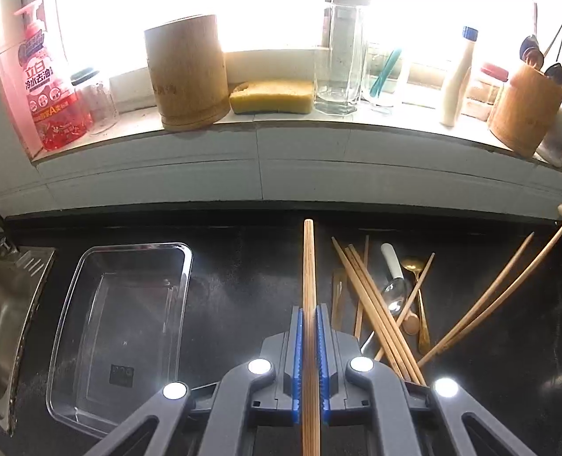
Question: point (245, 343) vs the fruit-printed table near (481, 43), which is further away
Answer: No fruit-printed table in view, so I can't say.

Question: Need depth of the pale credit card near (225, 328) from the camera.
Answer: I can't find the pale credit card in this picture.

